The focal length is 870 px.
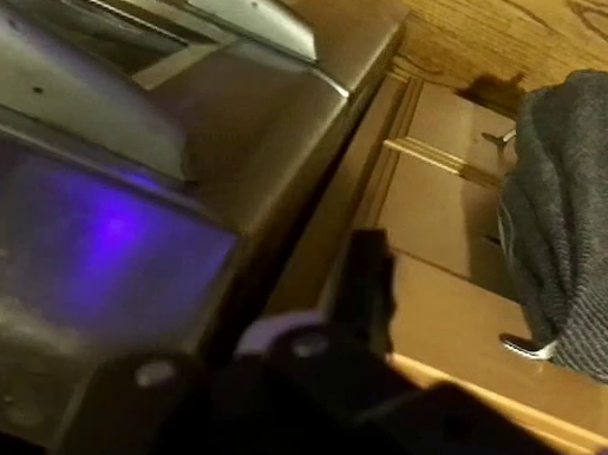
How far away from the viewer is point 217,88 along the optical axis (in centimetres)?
53.6

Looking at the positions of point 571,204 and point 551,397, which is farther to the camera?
point 571,204

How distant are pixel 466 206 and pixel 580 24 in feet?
1.79

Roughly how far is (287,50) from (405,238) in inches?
6.90

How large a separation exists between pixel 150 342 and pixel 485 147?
0.63 metres

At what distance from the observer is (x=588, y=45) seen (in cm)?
115.4

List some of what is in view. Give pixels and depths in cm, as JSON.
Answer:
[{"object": "towel", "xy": [596, 205], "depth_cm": 54.5}]

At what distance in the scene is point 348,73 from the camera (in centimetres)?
70.2

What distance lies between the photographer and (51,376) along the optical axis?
34.2cm

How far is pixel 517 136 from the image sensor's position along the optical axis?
782 millimetres

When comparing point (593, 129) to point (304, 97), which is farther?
point (593, 129)

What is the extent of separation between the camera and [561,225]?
1.728ft

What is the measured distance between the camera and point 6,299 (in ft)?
1.13

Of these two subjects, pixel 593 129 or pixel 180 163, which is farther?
pixel 593 129

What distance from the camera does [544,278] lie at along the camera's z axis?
50.3 centimetres

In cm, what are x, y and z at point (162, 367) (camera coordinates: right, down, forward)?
(-1.7, 1.7, 11.3)

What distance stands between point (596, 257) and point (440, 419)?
417mm

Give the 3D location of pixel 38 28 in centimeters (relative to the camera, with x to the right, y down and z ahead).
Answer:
(-11.2, -8.6, 39.7)
